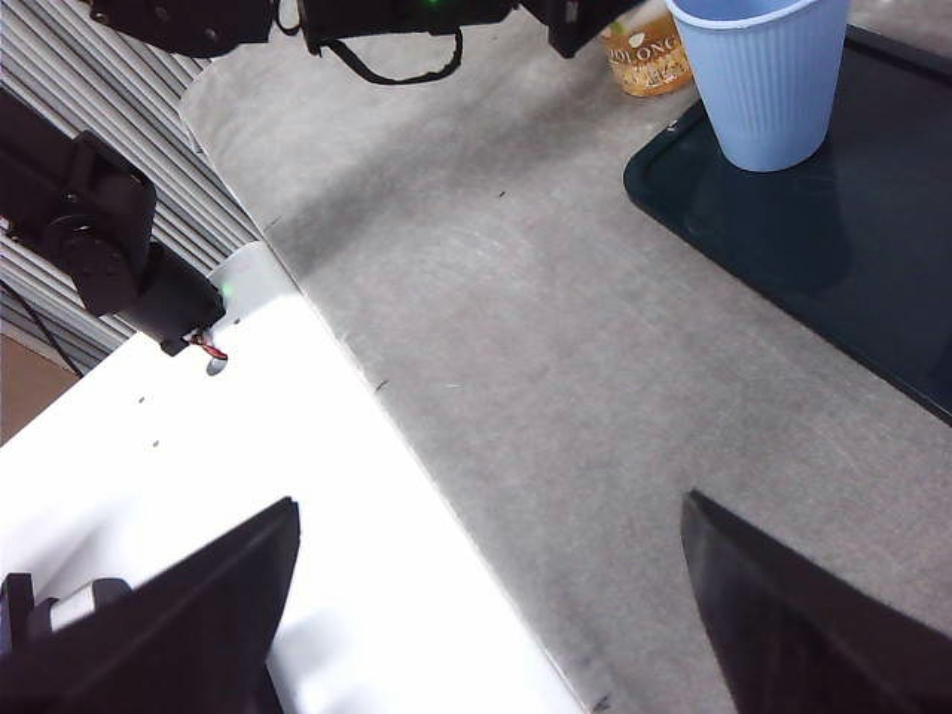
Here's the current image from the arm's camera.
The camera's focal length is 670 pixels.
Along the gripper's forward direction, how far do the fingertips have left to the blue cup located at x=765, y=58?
Roughly 22.3 centimeters ahead of the tips.
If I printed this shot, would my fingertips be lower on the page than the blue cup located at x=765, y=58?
Yes.
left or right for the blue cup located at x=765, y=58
Right for the blue cup located at x=765, y=58.
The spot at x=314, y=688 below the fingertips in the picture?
Yes.
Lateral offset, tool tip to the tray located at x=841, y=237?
17.5 centimeters right, approximately.
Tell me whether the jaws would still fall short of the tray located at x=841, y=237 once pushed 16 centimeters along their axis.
yes
